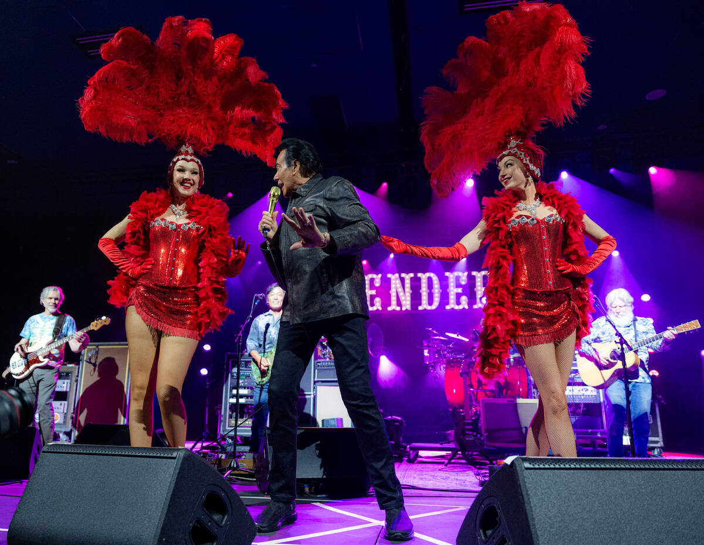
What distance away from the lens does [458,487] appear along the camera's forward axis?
399cm

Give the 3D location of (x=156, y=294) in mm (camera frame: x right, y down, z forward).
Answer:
(-1041, 117, 2568)

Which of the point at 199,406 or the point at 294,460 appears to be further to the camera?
the point at 199,406

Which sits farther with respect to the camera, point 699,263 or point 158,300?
point 699,263

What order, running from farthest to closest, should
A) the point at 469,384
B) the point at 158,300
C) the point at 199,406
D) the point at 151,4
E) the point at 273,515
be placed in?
the point at 199,406, the point at 469,384, the point at 151,4, the point at 158,300, the point at 273,515

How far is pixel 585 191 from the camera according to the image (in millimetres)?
8562

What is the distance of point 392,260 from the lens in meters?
9.50

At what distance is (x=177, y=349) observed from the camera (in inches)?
98.2

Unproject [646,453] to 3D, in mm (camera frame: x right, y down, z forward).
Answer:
(3059, 1872, 5008)

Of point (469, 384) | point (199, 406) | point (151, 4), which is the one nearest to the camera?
point (151, 4)

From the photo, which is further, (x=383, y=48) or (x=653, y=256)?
(x=653, y=256)

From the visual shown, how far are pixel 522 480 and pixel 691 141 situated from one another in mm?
9003

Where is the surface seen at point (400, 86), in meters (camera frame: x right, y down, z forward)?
(0.71, -2.68, 6.96)

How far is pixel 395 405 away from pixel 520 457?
7.86 metres

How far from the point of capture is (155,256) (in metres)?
2.67

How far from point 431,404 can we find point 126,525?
26.2ft

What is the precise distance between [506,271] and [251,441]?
3846mm

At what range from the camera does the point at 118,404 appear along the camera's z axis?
24.0ft

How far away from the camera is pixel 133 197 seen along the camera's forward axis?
9.49 m

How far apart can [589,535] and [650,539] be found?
0.15m

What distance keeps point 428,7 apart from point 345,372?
4.86 m

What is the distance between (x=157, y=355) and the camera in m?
2.55

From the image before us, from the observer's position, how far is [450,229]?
30.1ft
